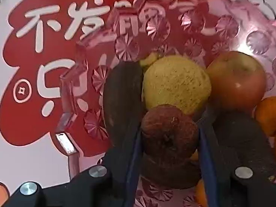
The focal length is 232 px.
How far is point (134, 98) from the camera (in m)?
0.189
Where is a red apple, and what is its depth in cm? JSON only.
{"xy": [238, 78], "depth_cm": 21.1}
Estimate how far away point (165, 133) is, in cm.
10.7
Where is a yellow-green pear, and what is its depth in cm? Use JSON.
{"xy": [177, 84], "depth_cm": 18.5}
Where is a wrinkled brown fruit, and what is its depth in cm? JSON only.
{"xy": [170, 135], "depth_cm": 10.7}
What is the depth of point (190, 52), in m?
0.269
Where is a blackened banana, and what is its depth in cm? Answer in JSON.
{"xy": [121, 98], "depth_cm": 18.7}
